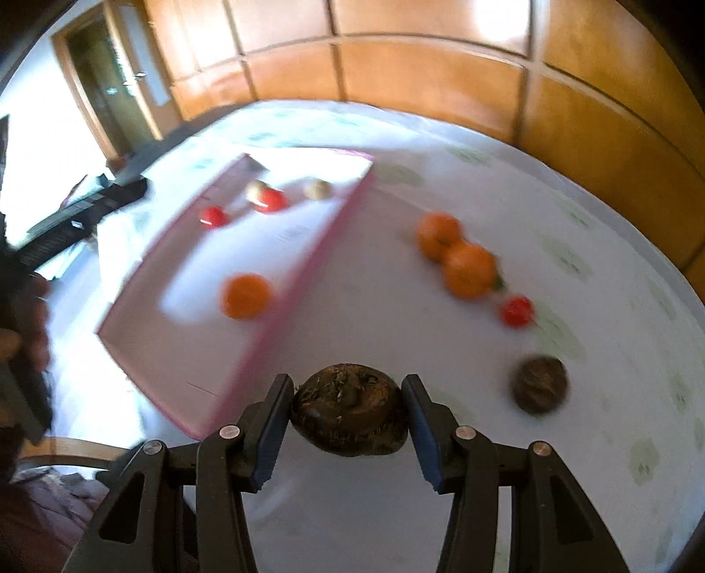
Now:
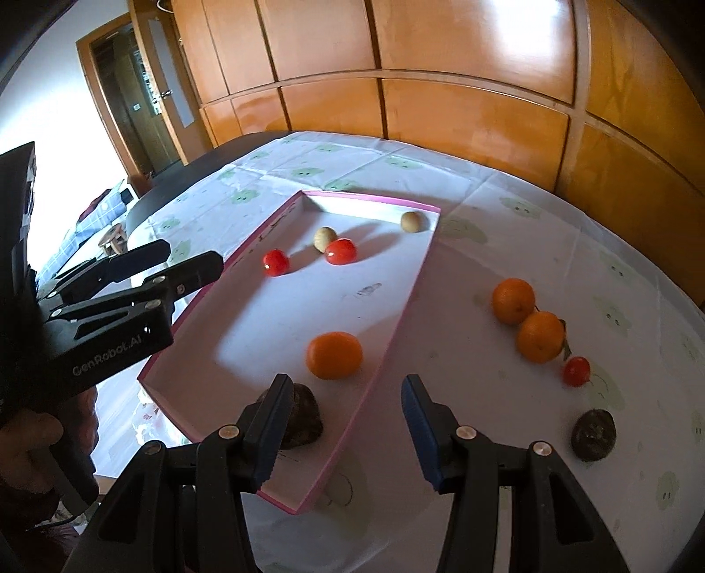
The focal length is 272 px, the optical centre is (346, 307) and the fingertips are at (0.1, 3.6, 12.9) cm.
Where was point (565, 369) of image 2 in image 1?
[501, 307]
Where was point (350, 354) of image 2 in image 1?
[257, 292]
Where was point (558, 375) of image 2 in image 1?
[491, 313]
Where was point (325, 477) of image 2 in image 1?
[221, 400]
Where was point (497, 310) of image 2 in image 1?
[423, 247]
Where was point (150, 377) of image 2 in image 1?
[106, 331]
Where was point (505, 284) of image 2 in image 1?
[429, 219]
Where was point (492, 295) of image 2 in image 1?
[419, 232]
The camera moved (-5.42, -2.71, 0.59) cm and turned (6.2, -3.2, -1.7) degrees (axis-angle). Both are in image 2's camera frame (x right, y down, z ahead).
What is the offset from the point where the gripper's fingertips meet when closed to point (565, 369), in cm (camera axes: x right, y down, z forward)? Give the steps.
Same point in image 1: (501, 307)
Lens distortion: too large to triangulate
Estimated depth ~ 16.7 cm
Right of the camera ~ 18.2 cm
Down from the camera ~ 5.1 cm
From the fingertips = (right, down, depth) - fingertips = (18.2, 5.1, 16.7) - (0.1, 3.6, 12.9) = (18.1, 1.5, 3.8) cm
Between the fingers? no
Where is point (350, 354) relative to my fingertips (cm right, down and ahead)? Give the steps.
Same point in image 1: (257, 292)
Lens distortion: small
Without the rotation = (257, 292) rotated by (-6.2, 3.2, 1.7) degrees = (274, 319)
Shift in x = 274 - 350 = -76 px
Pixels from centre = 274 - 346 = -72 px
Depth = (focal length * move right - pixels from centre * move ahead) / shift = (272 * (-5.42) - (-72) * 0.59) / (-76) = (-1474.24 - (-42.48)) / (-76) = -1431.76 / (-76) = 18.8 cm
Right of the camera = (x - centre x) * depth / focal length = (350 - 346) * 18.8 / 272 = 0.3 cm
Down from the camera = (y - centre y) * depth / focal length = (354 - 307) * 18.8 / 272 = 3.2 cm
From the fingertips = (right, down, depth) - fingertips = (0.3, 3.2, 18.8) - (0.1, 3.6, 12.9) = (0.2, -0.4, 5.9) cm
Between the fingers? no
